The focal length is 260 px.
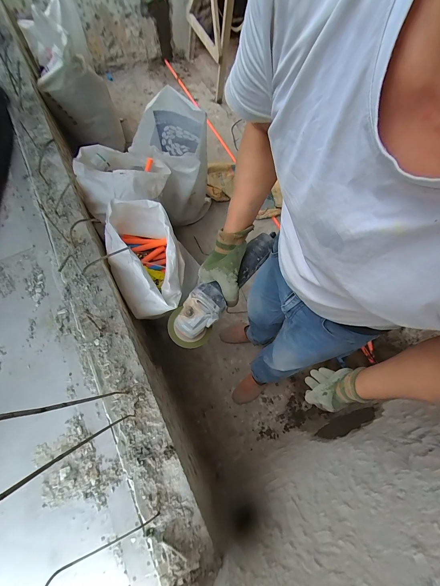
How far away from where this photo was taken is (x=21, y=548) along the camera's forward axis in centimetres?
57.1

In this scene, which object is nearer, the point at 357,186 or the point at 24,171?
the point at 357,186

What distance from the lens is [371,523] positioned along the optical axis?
45.3 cm

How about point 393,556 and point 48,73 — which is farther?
point 48,73

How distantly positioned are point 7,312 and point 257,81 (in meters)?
0.885

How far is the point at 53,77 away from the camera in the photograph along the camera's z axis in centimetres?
122.1

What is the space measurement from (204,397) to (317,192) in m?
1.137

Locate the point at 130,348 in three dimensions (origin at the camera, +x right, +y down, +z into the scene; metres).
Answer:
(-0.260, 0.160, 0.742)

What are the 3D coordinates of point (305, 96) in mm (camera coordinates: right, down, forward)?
(71, -163, 212)

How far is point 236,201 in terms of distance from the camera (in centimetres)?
44.4

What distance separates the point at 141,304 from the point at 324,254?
72.0 centimetres

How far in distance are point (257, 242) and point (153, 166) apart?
0.786m

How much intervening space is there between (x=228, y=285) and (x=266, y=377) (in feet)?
2.526

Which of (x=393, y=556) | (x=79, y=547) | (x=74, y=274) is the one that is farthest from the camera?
(x=74, y=274)

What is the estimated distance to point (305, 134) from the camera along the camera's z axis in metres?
0.232

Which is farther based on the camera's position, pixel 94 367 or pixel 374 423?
pixel 374 423

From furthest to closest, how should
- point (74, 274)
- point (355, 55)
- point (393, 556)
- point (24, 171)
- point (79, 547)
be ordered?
point (24, 171)
point (74, 274)
point (79, 547)
point (393, 556)
point (355, 55)

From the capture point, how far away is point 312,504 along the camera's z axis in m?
0.596

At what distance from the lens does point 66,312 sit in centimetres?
76.9

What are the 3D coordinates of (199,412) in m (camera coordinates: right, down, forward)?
(-0.095, 0.550, 1.170)

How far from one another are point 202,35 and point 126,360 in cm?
231.1

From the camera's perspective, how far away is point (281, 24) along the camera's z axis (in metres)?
0.205

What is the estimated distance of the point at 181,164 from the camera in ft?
3.515
